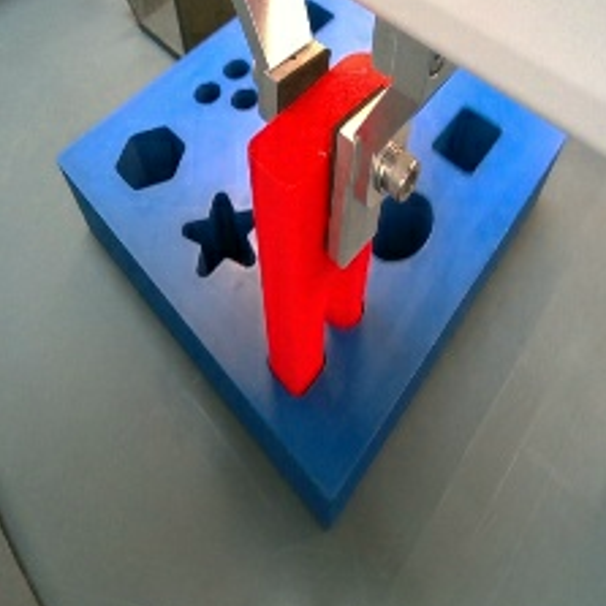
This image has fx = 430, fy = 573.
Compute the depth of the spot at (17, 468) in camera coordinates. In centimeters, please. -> 22.9 centimeters
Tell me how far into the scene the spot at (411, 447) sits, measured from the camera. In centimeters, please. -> 23.3 centimeters
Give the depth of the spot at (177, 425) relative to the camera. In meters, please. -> 0.239 meters
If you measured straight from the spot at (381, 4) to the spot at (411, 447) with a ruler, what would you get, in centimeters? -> 19.1 centimeters
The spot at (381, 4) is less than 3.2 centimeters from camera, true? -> no
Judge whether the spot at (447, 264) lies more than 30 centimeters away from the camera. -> no
